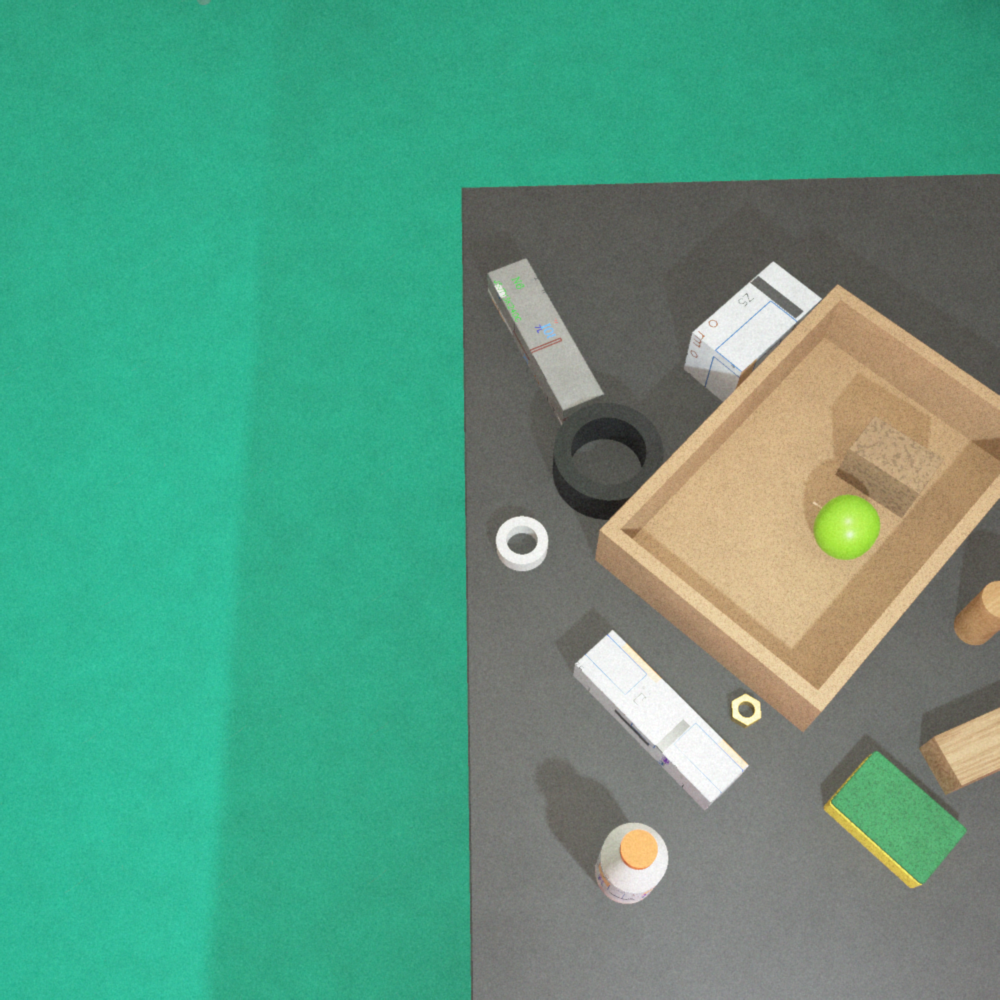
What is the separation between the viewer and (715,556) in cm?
121.3

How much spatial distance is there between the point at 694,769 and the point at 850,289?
587 mm

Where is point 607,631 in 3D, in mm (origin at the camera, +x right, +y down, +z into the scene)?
(106, 129, 1185)

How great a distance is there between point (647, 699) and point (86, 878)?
1.01 meters

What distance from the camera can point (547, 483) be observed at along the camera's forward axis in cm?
125.3

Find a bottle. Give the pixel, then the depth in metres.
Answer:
(631, 863), 0.963 metres

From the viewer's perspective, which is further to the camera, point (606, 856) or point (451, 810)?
point (451, 810)

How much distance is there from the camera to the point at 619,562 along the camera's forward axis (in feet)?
3.85

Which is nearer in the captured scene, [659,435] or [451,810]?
[659,435]

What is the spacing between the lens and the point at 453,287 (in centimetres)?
214.3

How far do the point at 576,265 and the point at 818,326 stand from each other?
282mm

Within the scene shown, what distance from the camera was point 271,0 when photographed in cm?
244.0

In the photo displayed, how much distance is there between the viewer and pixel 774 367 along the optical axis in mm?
1221

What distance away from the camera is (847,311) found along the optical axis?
1260 mm

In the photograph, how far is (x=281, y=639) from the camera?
1871 millimetres

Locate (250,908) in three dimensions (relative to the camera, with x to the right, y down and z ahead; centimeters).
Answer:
(-35.2, 57.7, 170.5)

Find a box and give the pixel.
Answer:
[747, 330]

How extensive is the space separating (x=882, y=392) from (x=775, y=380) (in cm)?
12.3

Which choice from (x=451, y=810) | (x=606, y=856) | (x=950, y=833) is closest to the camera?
(x=606, y=856)
